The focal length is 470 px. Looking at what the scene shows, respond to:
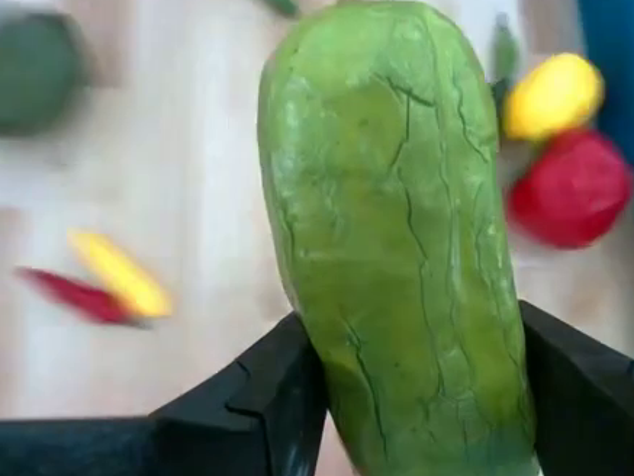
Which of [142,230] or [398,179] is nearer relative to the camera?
[398,179]

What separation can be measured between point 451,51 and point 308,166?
29 mm

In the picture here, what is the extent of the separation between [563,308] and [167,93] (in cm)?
28.5

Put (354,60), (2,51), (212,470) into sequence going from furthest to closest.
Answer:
(2,51), (354,60), (212,470)

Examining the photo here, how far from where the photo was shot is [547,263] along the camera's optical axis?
28.5 centimetres

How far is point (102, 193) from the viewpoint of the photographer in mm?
299

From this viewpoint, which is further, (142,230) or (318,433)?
(142,230)

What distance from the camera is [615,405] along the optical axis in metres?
0.058

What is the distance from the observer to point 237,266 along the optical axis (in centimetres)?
28.9

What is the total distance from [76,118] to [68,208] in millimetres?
57

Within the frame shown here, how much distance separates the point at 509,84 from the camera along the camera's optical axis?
298mm

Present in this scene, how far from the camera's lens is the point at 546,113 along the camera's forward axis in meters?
0.261

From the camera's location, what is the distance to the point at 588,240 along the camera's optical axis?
24.4cm

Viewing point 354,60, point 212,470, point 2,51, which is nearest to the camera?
point 212,470

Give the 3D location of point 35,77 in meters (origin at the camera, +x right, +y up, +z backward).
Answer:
(-0.149, 0.086, -0.271)

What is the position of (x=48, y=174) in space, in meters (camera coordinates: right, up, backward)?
(-0.159, 0.038, -0.302)

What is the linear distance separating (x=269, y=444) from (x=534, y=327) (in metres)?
0.053

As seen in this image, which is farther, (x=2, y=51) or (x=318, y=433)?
(x=2, y=51)

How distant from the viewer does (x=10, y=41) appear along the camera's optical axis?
271mm

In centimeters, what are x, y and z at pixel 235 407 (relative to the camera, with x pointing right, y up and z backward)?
(-1.0, -2.2, -6.2)

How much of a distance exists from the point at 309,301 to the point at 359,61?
40 mm

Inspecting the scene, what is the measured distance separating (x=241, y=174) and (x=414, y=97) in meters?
0.237

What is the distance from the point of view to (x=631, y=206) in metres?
0.290
